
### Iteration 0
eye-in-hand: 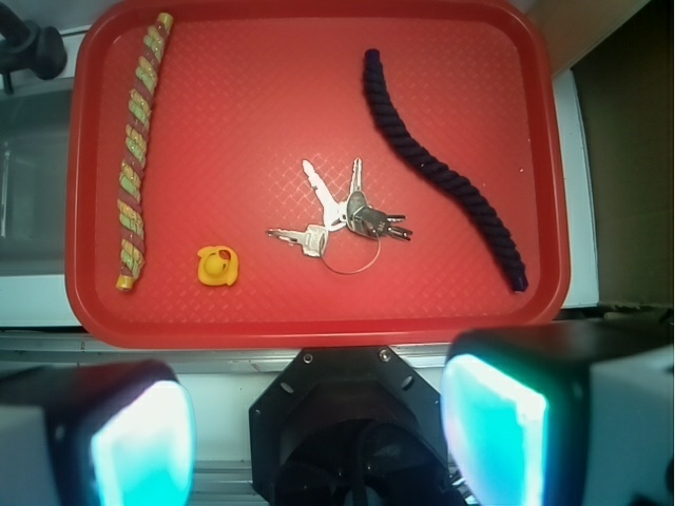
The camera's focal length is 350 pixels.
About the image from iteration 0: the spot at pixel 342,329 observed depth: 0.273 metres
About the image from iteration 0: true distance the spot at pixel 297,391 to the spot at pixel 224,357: 0.067 metres

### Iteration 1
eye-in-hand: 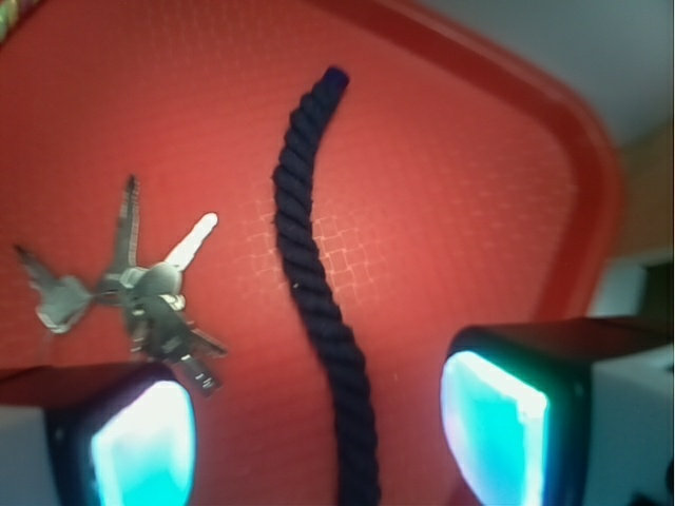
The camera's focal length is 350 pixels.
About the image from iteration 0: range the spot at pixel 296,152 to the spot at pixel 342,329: 0.150 metres
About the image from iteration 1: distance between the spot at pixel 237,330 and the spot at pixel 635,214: 0.208 metres
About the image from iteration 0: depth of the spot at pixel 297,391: 0.260 metres
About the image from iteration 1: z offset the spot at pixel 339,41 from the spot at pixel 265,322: 0.029 metres
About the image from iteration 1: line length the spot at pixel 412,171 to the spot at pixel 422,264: 0.049 metres
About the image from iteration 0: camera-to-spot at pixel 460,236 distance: 0.290 metres
